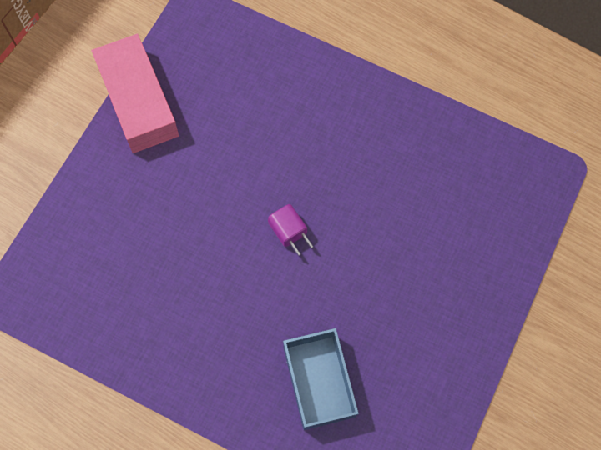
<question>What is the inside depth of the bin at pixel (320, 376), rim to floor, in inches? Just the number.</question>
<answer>1.0</answer>
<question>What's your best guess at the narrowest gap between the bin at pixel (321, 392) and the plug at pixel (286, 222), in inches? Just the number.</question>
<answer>2.8</answer>
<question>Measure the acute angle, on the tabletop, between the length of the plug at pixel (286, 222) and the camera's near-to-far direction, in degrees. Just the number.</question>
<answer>37</answer>
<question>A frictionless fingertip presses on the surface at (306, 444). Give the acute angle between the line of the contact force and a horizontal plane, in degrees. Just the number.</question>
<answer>90</answer>
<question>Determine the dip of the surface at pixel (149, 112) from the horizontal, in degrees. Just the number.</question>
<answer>0</answer>
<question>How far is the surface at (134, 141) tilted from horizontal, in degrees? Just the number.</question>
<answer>89</answer>
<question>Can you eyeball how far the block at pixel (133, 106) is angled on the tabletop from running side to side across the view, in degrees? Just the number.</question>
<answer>67</answer>
